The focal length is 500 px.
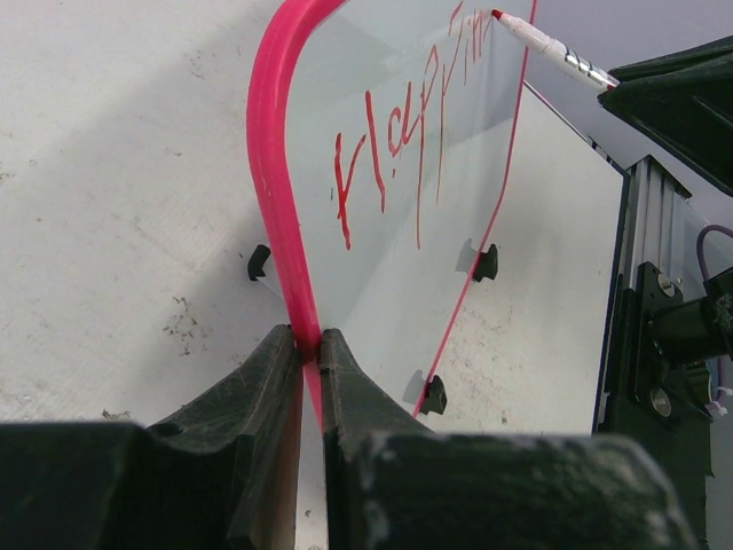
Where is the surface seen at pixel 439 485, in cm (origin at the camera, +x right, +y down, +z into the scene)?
(0.5, 1.4, 3.2)

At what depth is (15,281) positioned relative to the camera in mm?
253

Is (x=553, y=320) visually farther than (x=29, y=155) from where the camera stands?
Yes

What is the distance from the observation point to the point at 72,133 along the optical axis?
0.30m

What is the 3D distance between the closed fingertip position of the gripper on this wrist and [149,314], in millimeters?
178

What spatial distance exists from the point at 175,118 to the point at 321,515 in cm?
34.9

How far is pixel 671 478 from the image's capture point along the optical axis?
48.8cm

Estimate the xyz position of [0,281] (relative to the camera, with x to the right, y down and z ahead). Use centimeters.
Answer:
(-19.7, 0.3, 24.9)

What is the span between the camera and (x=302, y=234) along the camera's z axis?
122 mm

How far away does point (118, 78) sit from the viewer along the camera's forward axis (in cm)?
33.4

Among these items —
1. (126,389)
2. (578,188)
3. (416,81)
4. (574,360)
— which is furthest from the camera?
(578,188)

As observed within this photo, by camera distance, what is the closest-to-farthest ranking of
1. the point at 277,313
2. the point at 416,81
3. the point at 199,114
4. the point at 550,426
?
the point at 416,81 → the point at 277,313 → the point at 199,114 → the point at 550,426

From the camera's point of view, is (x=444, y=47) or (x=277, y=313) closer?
(x=444, y=47)

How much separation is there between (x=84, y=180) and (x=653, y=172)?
742 mm

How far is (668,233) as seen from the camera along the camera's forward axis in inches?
27.32

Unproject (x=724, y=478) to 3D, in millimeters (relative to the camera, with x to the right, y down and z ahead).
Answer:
(369, 211, 537)

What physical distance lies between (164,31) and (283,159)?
342 mm

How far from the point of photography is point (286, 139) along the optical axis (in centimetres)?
10.6

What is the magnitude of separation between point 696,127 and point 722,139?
0.044ft

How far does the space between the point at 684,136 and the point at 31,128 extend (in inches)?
14.46

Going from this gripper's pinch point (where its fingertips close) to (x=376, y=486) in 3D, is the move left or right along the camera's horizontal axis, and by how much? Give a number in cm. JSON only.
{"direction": "right", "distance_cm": 1.8}

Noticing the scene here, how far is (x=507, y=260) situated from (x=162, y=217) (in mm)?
324

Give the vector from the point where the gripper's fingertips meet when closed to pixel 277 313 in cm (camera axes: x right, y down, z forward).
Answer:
(-4.3, 0.7, 18.5)

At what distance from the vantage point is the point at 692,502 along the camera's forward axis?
0.49 meters

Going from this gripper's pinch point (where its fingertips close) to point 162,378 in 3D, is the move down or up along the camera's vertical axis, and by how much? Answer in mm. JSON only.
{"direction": "down", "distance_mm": 41}

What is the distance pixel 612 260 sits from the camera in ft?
1.95

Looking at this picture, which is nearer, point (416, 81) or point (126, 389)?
point (416, 81)
